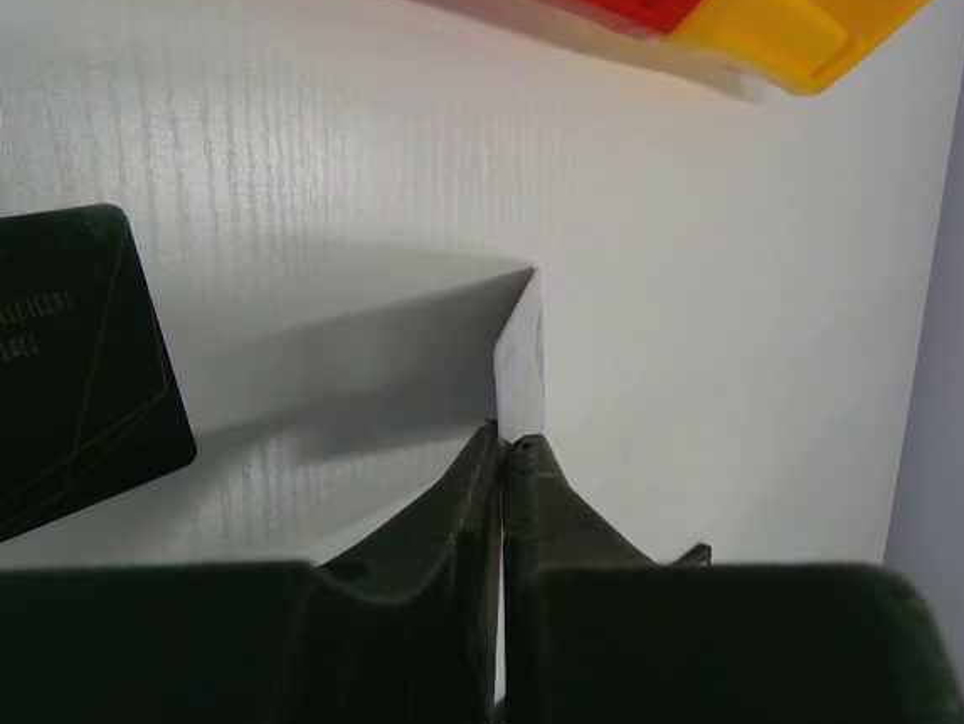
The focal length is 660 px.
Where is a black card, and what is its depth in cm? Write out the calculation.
Position in the image: (95, 425)
Opposite edges: (97, 206), (97, 500)
Apparent span = 500 - 206 = 294 px
True span ≈ 5.5 cm
Depth = focal length * true span / apparent span = 660 * 5.5 / 294 = 12.3 cm
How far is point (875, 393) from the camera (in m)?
0.537
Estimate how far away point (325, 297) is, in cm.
15.3
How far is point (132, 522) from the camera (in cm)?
13.0
